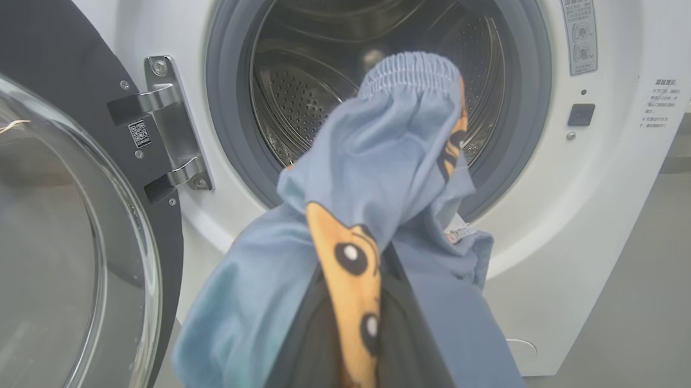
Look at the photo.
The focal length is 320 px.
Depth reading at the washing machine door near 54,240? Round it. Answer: About 23 centimeters.
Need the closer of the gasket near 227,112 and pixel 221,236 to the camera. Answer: The gasket near 227,112, it seems.
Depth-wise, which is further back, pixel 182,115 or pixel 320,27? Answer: Pixel 320,27 is further away.
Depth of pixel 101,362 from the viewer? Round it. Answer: Estimated at 23 centimeters.
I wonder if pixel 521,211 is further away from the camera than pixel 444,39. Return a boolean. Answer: false
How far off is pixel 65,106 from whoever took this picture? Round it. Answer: Somewhere near 21 centimeters.
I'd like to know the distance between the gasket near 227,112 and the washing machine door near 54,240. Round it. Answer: 17 centimeters
